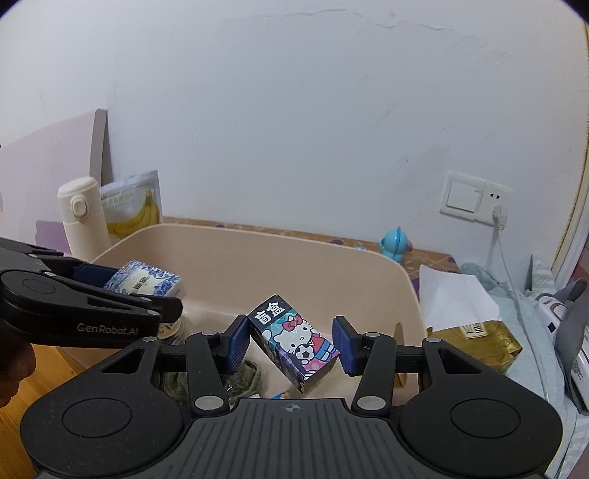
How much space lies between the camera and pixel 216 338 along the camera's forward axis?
0.330 ft

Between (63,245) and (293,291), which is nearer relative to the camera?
(293,291)

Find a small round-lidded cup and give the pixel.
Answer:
(170, 328)

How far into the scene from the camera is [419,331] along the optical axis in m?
0.18

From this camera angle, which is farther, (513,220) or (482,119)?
(513,220)

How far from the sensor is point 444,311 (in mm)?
259

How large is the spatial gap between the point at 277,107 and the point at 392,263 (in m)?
0.37

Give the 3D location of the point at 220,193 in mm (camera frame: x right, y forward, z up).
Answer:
(-152, 567, 142)

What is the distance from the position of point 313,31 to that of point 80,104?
0.63 m

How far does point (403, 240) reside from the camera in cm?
44.3

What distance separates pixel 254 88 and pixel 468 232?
20.57 inches

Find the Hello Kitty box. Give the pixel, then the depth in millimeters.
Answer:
[293,341], 123 millimeters

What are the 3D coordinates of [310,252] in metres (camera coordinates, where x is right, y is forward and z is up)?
(0.020, 0.285, 0.007)

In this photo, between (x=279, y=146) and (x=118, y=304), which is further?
(x=279, y=146)

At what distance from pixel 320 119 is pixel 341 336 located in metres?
0.45

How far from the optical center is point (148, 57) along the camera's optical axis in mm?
427

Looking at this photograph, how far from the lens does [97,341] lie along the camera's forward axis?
0.11m

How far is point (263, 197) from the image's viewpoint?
21.83 inches

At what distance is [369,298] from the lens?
28.3 centimetres
